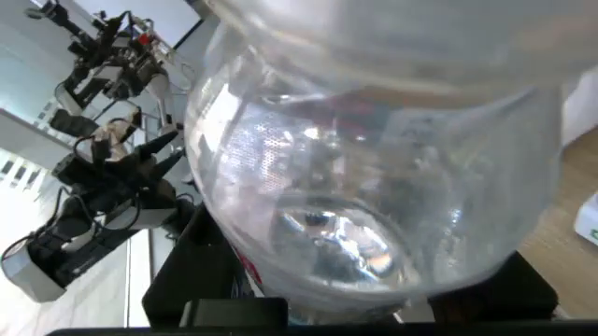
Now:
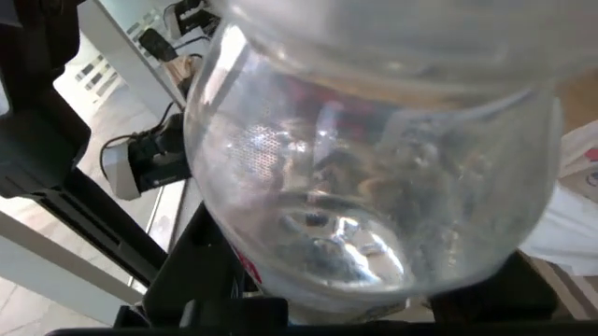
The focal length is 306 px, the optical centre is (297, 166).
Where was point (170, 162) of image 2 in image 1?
[84, 245]
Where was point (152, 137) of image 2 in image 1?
[49, 230]
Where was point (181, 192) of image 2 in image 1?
[149, 258]
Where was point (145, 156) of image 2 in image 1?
[51, 250]
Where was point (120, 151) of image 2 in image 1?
[21, 256]
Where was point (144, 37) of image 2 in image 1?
[56, 121]
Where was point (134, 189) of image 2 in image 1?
[53, 286]
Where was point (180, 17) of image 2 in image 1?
[74, 92]
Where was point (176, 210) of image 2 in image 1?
[149, 277]
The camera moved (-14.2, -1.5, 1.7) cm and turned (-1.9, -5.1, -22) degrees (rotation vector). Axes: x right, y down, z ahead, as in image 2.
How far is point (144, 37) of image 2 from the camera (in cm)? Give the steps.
Same point in image 1: (56, 121)
Lens distortion: small
Corrected for the turn = (56, 121) rotated by (1.9, 5.1, 22) degrees = (128, 36)
Shift in x = 128 - 144 = -16 px
Pixels from centre = 128 - 297 = -169 px
Depth = (focal length * move right - pixels from centre * move ahead) / shift = (306 * (-14.2) - (-169) * 1.7) / (-16) = (-4345.2 - (-287.3)) / (-16) = -4057.9 / (-16) = 253.6 cm
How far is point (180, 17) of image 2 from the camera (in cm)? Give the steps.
Same point in image 1: (74, 92)
Lens distortion: small
Corrected for the turn = (74, 92) rotated by (1.9, 5.1, 22) degrees = (153, 15)
Shift in x = 153 - 180 = -27 px
Pixels from centre = 153 - 297 = -144 px
Depth = (focal length * move right - pixels from centre * move ahead) / shift = (306 * (-14.2) - (-144) * 1.7) / (-27) = (-4345.2 - (-244.8)) / (-27) = -4100.4 / (-27) = 151.9 cm
